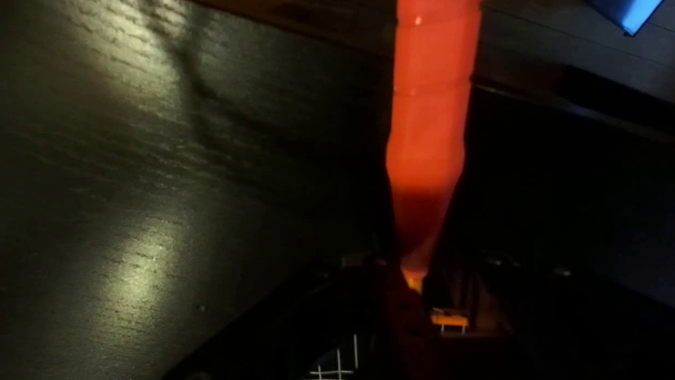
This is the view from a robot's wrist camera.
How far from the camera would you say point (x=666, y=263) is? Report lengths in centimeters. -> 18.3 cm.
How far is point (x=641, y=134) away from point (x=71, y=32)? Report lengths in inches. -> 8.4 in.
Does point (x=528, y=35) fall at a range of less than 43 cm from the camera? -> No.
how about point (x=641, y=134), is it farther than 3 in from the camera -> Yes.
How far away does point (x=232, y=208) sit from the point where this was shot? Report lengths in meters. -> 0.173 m.
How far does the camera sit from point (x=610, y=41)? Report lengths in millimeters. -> 811 mm.
